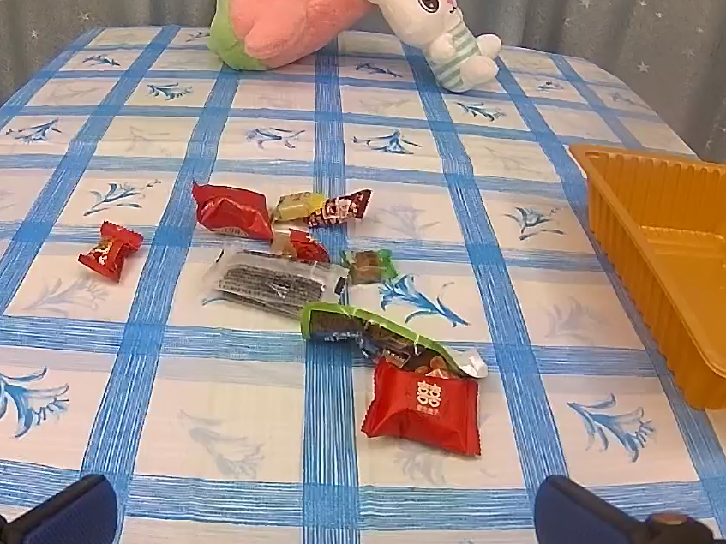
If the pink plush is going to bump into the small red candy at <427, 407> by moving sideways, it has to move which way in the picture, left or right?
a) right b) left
a)
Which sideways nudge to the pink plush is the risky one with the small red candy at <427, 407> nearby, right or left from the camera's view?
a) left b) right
b)
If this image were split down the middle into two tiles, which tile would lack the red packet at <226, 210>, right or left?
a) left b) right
b)
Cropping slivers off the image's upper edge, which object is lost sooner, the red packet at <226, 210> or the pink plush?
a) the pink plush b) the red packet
a)
